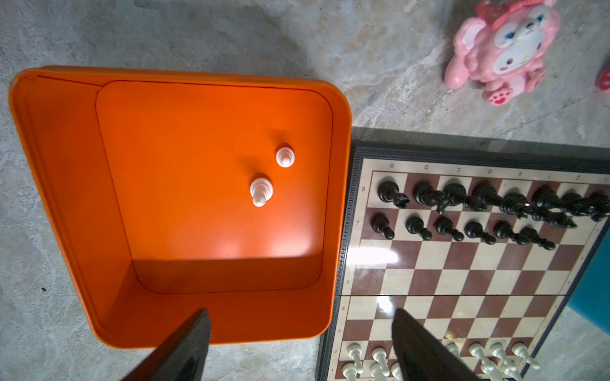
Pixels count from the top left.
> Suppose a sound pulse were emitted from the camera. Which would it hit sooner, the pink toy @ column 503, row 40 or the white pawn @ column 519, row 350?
the pink toy
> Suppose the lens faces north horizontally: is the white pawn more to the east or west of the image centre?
east
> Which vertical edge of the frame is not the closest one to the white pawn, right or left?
left
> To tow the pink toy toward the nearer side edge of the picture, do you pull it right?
yes
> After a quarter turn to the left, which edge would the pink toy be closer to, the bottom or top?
top
